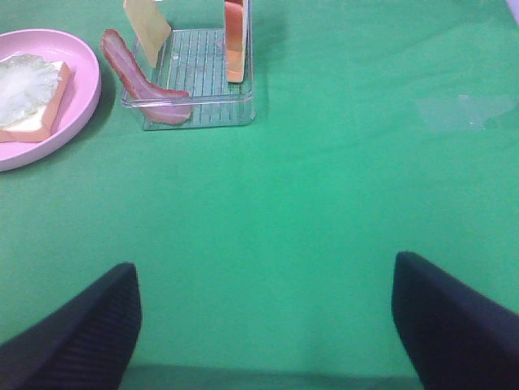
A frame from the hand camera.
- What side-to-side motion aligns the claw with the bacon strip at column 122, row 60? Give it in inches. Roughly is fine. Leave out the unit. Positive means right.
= -5
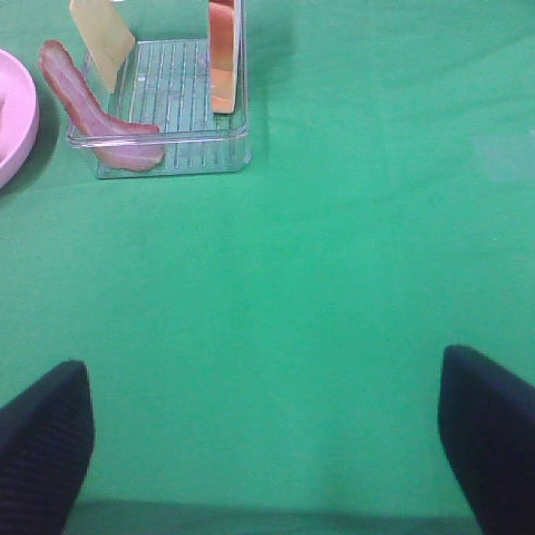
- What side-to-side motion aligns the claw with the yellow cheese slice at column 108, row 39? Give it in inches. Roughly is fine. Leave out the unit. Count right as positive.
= -5
